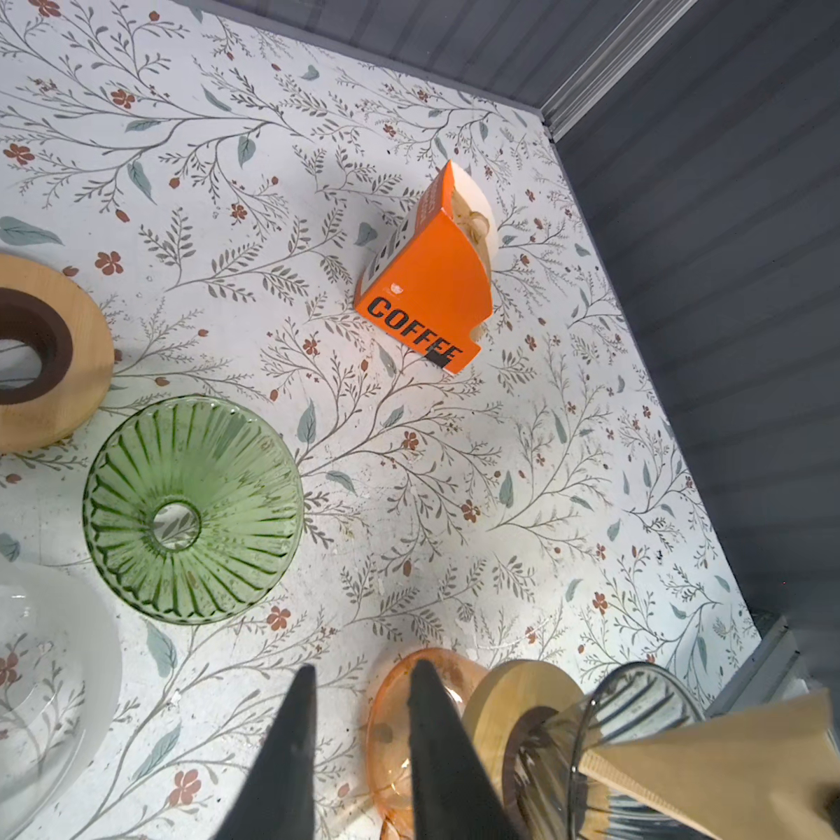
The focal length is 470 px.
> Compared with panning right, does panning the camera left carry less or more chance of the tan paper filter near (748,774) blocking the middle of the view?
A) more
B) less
B)
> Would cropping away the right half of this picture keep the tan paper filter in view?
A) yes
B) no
B)
